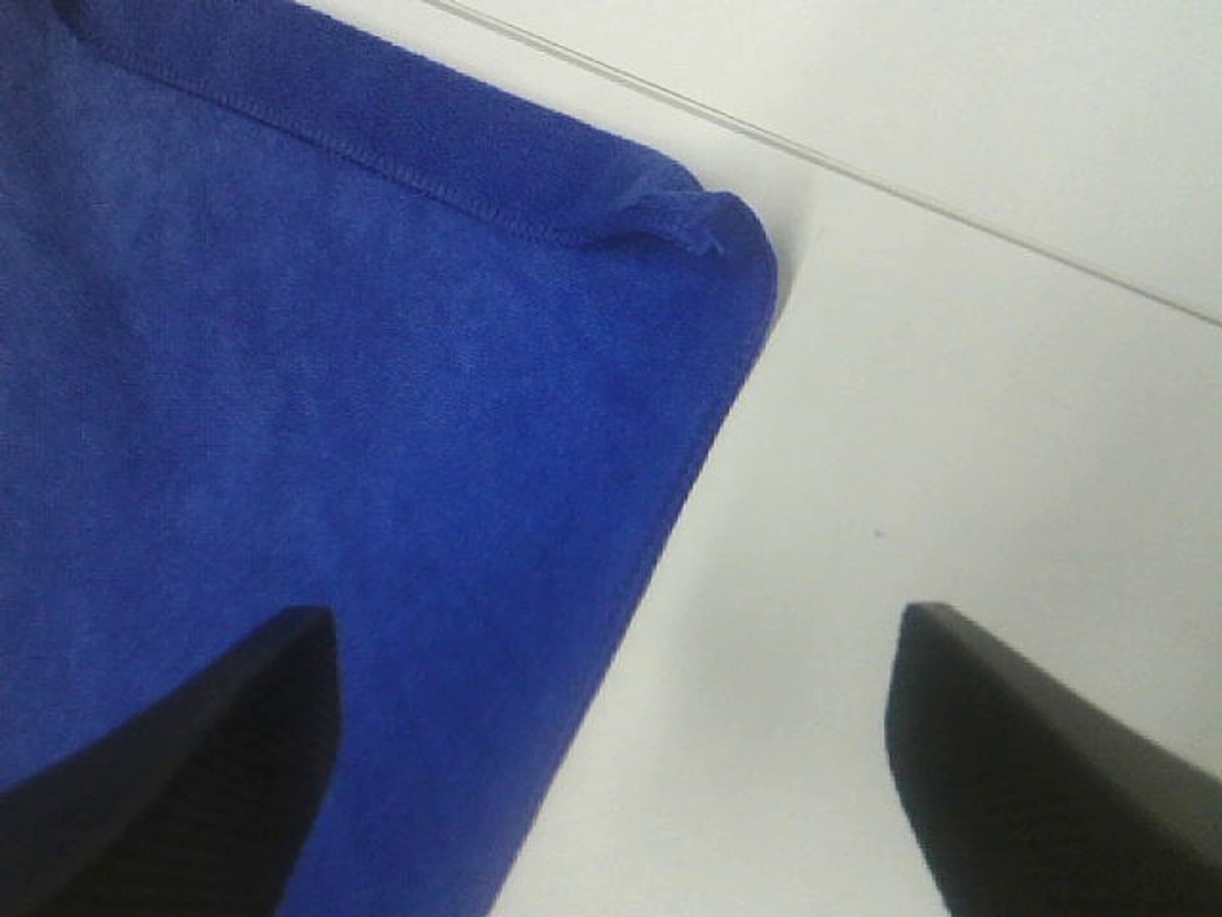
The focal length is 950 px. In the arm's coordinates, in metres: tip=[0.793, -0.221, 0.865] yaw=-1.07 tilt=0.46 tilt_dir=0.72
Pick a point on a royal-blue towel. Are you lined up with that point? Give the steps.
Royal-blue towel: at (379, 342)
Spot straight below the gripper: (654, 582)
Offset right in the picture ≈ -0.081 m
Offset up in the picture ≈ 0.068 m
Picture right, in the arm's axes = (cos(yaw), sin(yaw)) = (cos(-1.07), sin(-1.07)) = (0.480, -0.877)
Picture up, in the arm's axes = (-sin(yaw), cos(yaw)) = (0.877, 0.480)
Move = offset right × picture right + offset up × picture up = -0.081 × (0.480, -0.877) + 0.068 × (0.877, 0.480) = (0.021, 0.104) m
New position = tip + move = (0.793, -0.221) + (0.021, 0.104) = (0.814, -0.117) m
Distance to move = √(0.021² + 0.104²) = 0.106 m
Lined up (within 0.02 m)? 0.106 ≥ 0.02, so no
